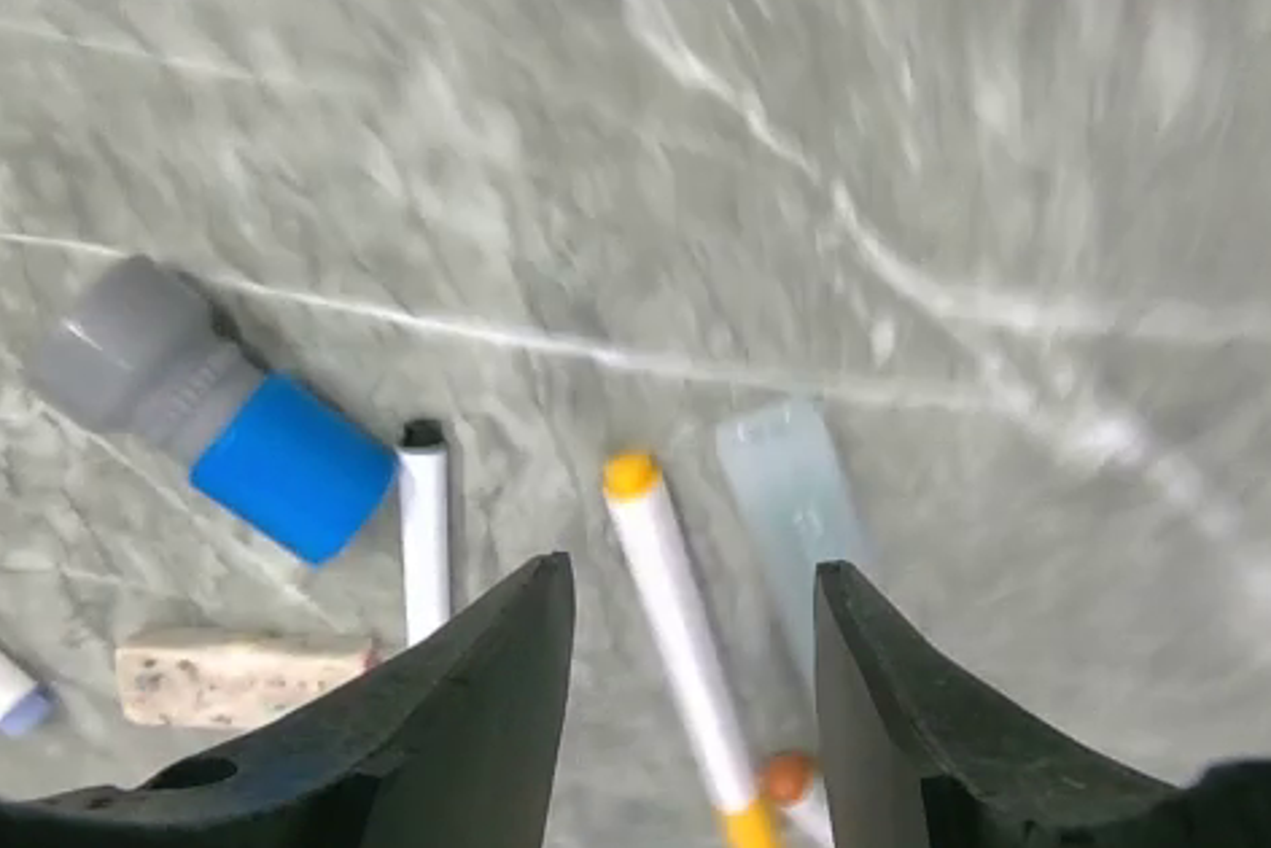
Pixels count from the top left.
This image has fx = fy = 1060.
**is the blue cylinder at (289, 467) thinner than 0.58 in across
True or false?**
false

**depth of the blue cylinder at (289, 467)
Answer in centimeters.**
20.0 cm

